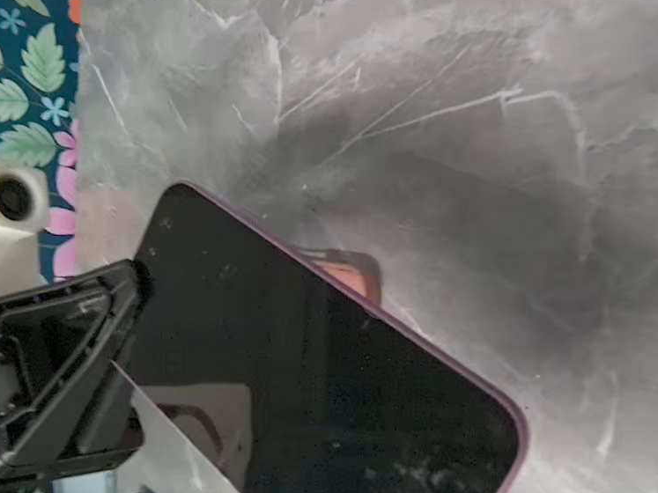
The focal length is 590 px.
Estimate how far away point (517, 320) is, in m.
0.22
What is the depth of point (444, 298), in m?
0.25
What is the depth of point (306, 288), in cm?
18.0
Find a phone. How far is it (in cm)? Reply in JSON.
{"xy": [370, 445], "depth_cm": 16.4}
